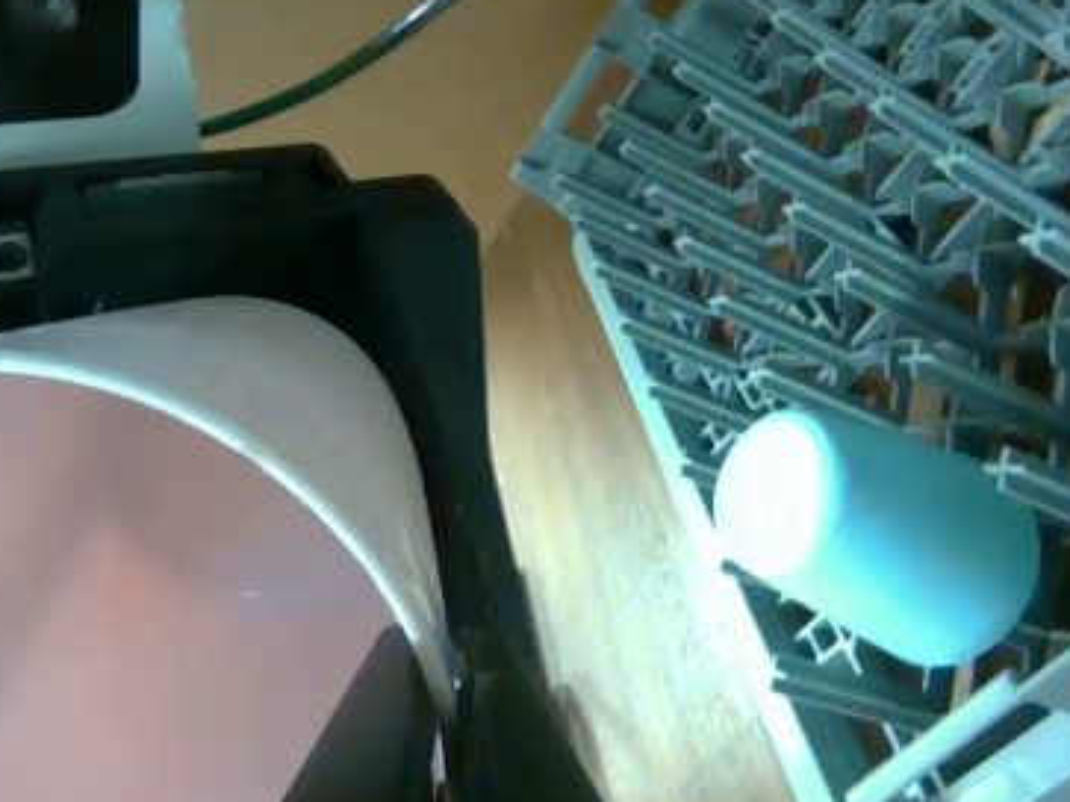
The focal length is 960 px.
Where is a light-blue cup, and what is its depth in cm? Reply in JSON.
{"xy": [868, 520], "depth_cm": 29.3}
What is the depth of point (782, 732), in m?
0.36
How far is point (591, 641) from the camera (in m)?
0.58
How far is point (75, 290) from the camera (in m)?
0.15
